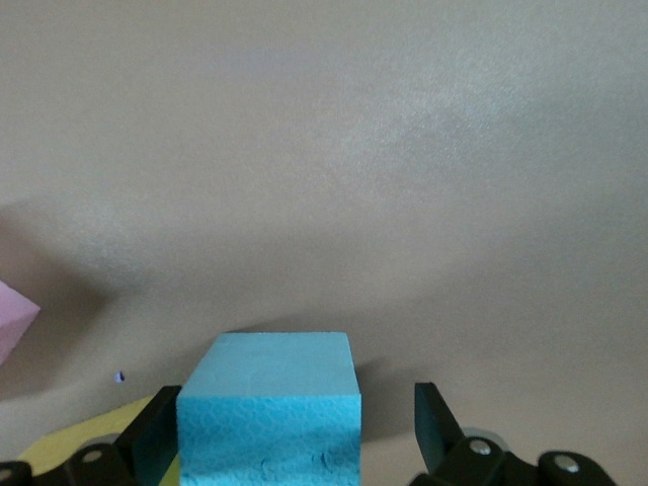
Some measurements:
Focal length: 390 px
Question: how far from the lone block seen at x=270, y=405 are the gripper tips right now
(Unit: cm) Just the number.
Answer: 4.3

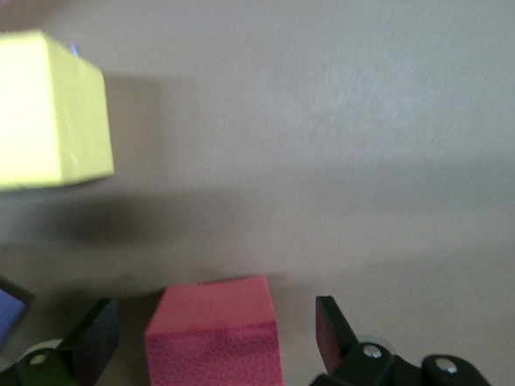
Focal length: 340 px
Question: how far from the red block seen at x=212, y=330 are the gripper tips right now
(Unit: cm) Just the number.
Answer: 2.0

